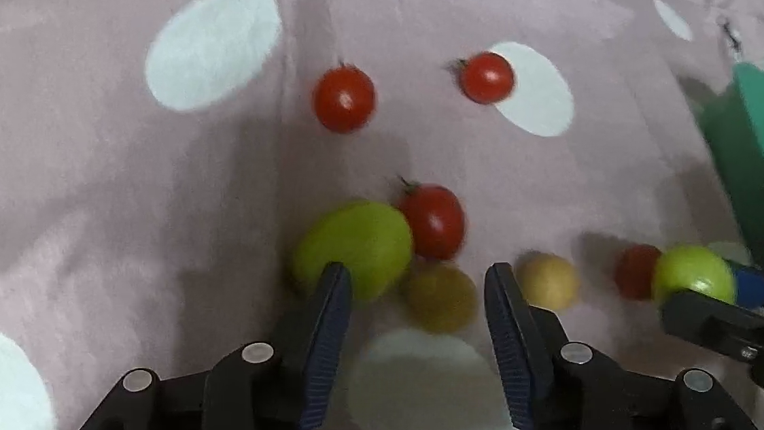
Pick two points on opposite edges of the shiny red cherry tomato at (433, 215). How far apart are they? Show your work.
Physical span ≈ 3.2 cm
Endpoints: (422, 184), (449, 260)
Span in pixels = √((449 - 422)² + (260 - 184)²) = 81 px
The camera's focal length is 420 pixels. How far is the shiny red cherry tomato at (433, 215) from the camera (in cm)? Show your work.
Distance from the camera = focal length · physical span / span in pixels = 420 · 3.2 / 81 = 16.6 cm
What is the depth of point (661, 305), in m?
0.129
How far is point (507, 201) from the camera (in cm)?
20.2
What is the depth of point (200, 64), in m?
0.158
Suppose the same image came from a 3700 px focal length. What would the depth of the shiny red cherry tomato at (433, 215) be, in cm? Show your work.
Distance from the camera = focal length · physical span / span in pixels = 3700 · 3.2 / 81 = 146.2 cm
